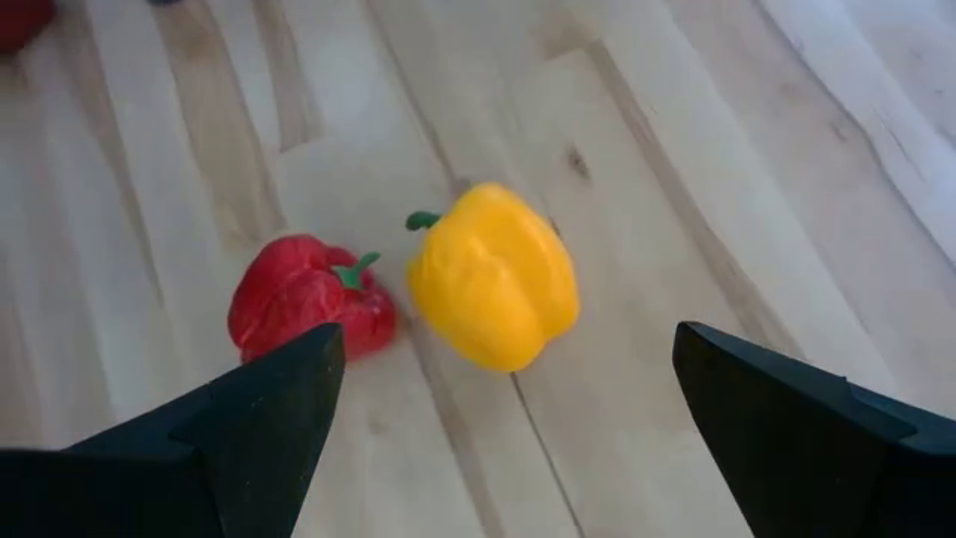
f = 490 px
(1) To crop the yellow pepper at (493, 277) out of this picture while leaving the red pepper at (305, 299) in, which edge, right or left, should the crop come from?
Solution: Right.
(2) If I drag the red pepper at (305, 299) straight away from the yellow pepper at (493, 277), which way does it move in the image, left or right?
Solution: Left.
